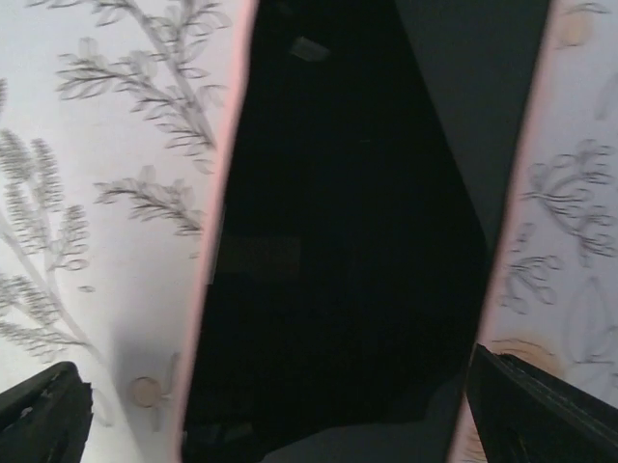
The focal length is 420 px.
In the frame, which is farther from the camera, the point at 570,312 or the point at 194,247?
the point at 570,312

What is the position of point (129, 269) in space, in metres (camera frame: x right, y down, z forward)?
(-0.046, 0.010, 0.104)

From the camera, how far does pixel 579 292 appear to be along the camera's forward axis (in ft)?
0.414

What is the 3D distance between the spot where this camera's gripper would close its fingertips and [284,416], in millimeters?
25

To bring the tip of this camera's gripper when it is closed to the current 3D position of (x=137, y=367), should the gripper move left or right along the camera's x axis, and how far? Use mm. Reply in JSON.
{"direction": "left", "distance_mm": 40}

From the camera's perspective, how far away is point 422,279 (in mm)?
116

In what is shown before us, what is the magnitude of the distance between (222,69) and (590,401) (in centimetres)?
10.2

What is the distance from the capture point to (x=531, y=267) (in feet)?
0.403

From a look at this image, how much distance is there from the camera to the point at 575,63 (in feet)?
0.392

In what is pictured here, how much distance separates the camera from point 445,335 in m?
0.120

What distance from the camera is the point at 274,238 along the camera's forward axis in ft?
0.358

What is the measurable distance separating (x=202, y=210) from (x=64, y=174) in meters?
0.035

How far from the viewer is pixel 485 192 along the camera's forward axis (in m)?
0.118

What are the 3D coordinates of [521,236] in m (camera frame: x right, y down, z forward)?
(0.060, 0.002, 0.121)

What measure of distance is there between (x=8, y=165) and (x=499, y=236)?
13.1cm

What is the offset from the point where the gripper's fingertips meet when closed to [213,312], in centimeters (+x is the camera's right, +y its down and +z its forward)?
(-2.0, -1.3, 1.3)

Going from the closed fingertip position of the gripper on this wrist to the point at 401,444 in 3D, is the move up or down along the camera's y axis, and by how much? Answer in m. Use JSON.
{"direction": "down", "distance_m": 0.027}

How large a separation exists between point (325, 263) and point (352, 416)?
4.4cm

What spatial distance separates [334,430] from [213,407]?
0.035 m

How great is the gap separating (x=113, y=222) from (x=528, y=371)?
0.327 ft

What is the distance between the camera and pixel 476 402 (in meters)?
0.103

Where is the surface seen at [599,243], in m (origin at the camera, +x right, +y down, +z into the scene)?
(0.084, 0.004, 0.126)

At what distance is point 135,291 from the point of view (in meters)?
0.104

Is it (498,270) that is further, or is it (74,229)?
(498,270)
